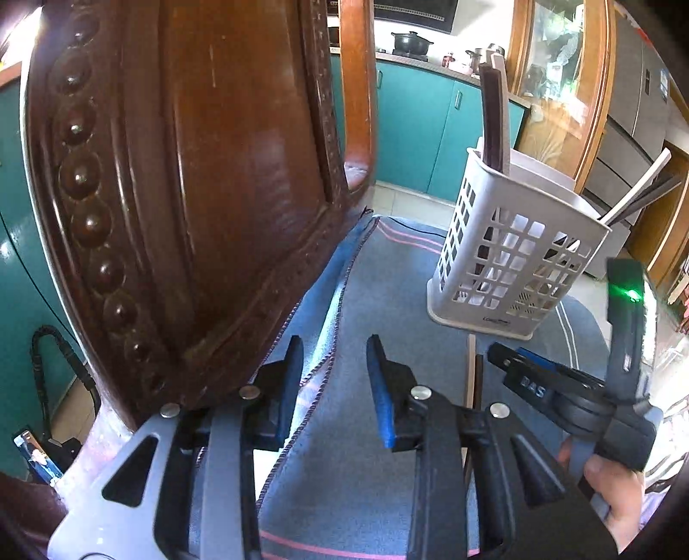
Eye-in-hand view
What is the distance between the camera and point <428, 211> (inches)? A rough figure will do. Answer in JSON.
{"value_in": 53}
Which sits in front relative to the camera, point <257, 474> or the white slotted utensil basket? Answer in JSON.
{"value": "point <257, 474>"}
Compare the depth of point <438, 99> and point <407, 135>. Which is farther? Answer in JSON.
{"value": "point <407, 135>"}
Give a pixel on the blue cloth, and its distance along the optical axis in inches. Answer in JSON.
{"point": [387, 309], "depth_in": 10}
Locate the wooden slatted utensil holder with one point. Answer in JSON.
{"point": null}
